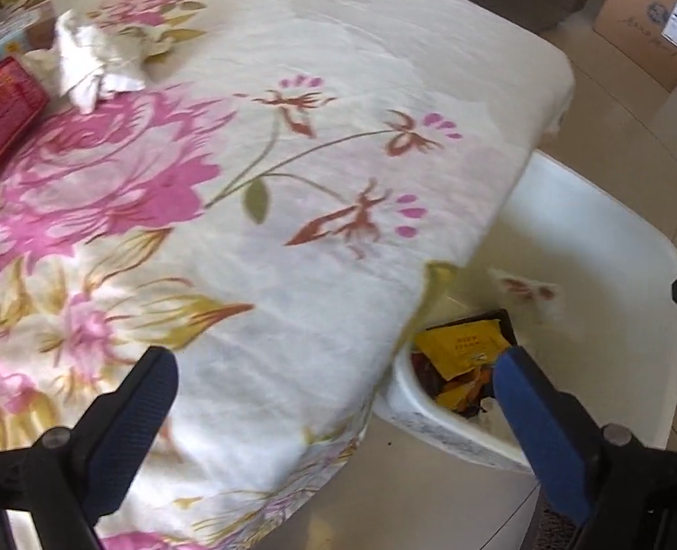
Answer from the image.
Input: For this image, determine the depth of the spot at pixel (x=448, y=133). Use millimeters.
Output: It's roughly 219 millimeters from the lens.
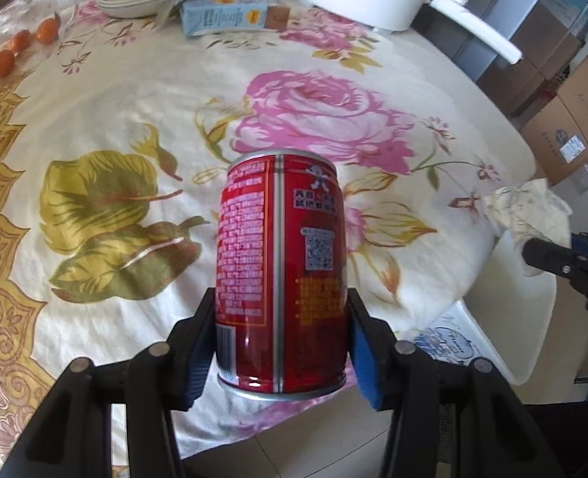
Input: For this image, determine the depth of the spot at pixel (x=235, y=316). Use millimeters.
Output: It's roughly 90 millimeters from the lens.
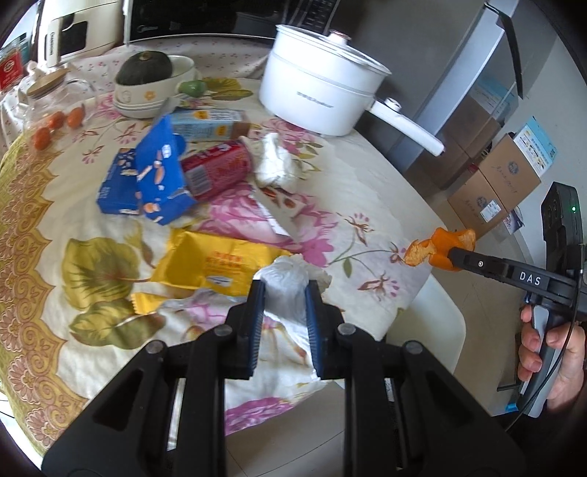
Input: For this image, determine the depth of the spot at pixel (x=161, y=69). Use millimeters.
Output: It's roughly 256 millimeters from the lens.
